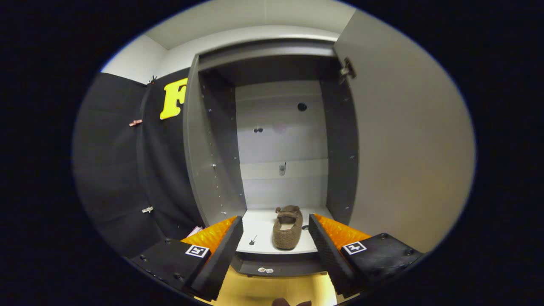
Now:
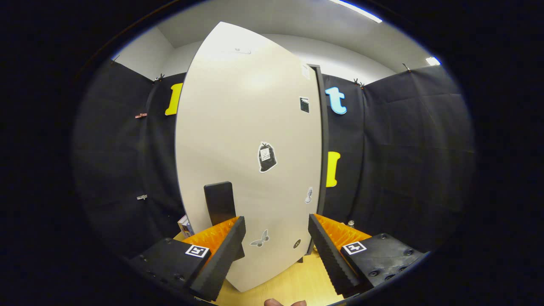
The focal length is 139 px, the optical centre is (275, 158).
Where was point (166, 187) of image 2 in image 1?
[171, 198]
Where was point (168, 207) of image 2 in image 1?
[176, 218]
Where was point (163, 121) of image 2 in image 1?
[159, 126]
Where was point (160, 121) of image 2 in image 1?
[156, 127]
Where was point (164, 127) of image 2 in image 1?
[161, 133]
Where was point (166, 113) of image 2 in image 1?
[161, 117]
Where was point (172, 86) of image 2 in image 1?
[165, 87]
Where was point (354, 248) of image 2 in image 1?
on the gripper
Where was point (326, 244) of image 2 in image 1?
on the gripper
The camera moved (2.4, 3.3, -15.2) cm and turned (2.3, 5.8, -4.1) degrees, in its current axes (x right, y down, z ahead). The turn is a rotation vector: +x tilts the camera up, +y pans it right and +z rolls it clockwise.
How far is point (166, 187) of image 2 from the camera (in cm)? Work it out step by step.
In image 1: (171, 198)
Lens distortion: too large to triangulate
Depth ~ 72.3 cm
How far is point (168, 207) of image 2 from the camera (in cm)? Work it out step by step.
In image 1: (176, 218)
Lens distortion: too large to triangulate
Depth ~ 72.0 cm
